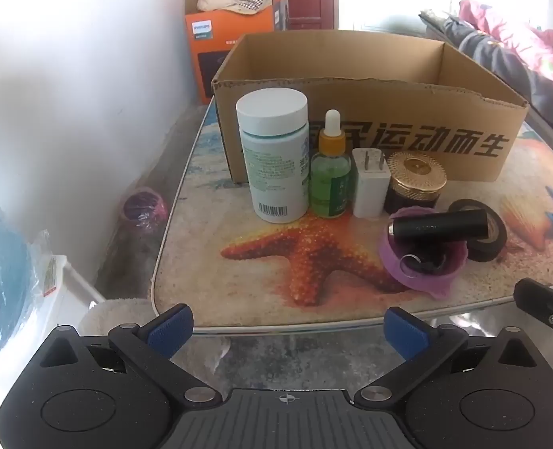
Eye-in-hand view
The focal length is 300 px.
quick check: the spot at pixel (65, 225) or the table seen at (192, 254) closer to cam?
table seen at (192, 254)

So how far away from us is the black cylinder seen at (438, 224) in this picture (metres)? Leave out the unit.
0.191

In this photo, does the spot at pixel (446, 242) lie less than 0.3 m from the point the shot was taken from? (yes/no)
yes

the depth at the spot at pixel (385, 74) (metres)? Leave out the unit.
0.385

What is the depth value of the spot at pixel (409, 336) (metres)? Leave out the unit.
0.099

